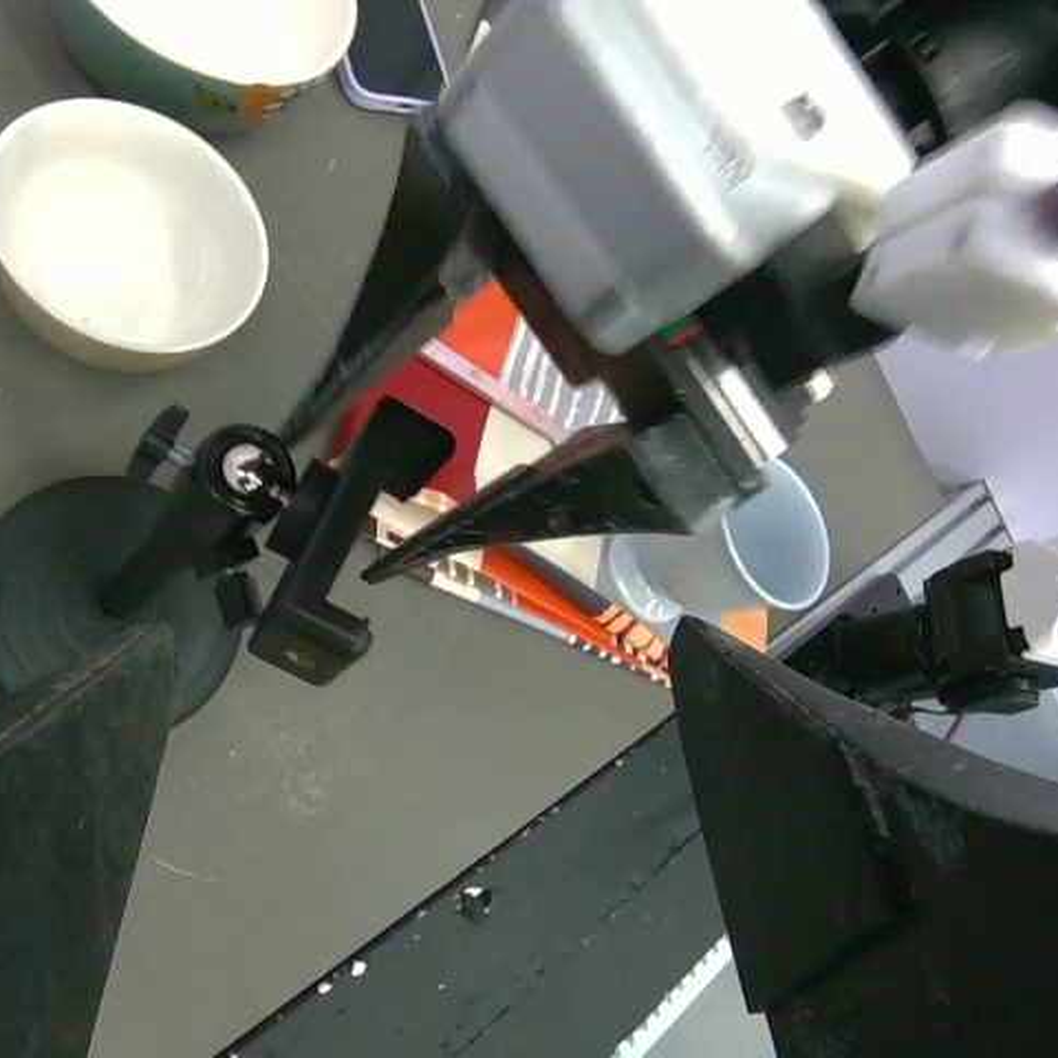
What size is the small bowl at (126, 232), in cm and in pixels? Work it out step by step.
Physical size ≈ 11.7 cm
Edge pixels: (59, 102), (187, 358)
Size in pixels = sqrt((187 - 59)^2 + (358 - 102)^2) = 286 px
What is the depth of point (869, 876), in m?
0.082
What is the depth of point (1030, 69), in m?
0.168
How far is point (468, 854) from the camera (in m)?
0.416
